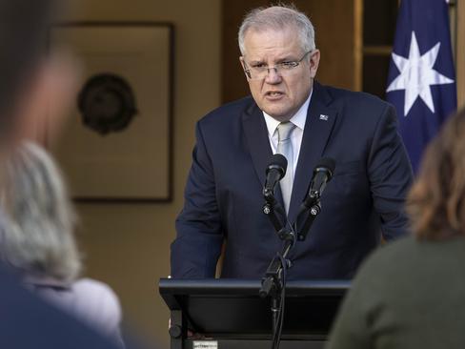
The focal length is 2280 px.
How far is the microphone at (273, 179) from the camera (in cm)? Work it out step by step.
Edge pixels: (282, 154), (266, 198)
Actual size across the view ≈ 10.9 cm
Size in the image = sqrt((282 - 266)^2 + (198 - 154)^2) = 47 px
Distance = focal length * actual size / size in the image = 2280 * 10.9 / 47 = 528.8 cm
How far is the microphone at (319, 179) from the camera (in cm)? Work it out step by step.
Edge pixels: (327, 157), (310, 206)
Actual size across the view ≈ 12.3 cm
Size in the image = sqrt((327 - 310)^2 + (206 - 157)^2) = 52 px
Distance = focal length * actual size / size in the image = 2280 * 12.3 / 52 = 539.3 cm
